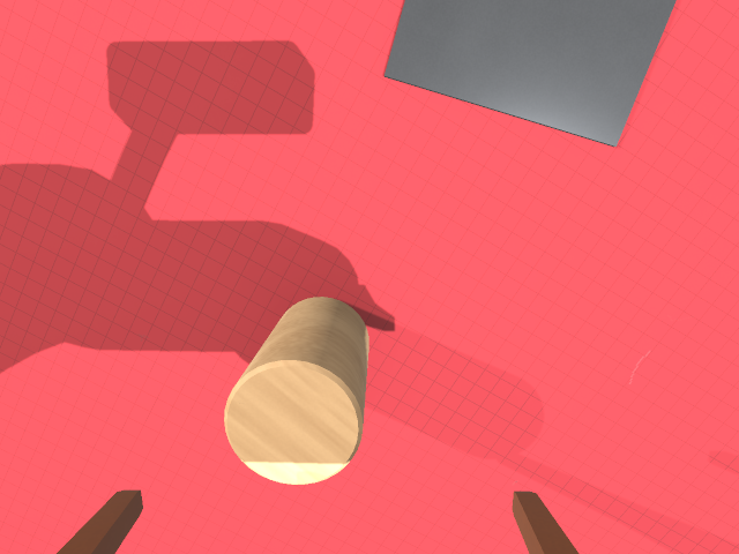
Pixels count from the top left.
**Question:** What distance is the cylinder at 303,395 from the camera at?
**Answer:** approximately 12.9 cm

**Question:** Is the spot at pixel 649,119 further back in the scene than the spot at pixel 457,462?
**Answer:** no

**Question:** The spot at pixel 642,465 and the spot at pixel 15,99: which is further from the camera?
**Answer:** the spot at pixel 642,465

